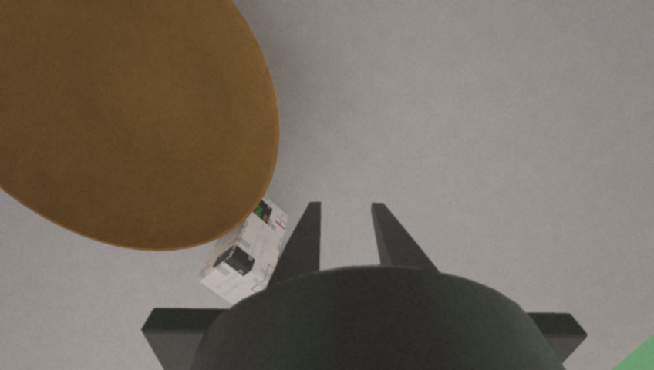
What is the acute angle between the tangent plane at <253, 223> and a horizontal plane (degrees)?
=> About 90°
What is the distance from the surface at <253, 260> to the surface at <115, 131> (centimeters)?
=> About 14.7 cm
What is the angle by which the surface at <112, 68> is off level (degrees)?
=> About 0°
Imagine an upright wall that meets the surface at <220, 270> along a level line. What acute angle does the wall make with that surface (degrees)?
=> About 90°
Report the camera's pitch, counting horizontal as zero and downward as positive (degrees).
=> About 62°
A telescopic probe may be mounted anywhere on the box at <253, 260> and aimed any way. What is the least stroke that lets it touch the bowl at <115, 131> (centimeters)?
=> About 0.5 cm
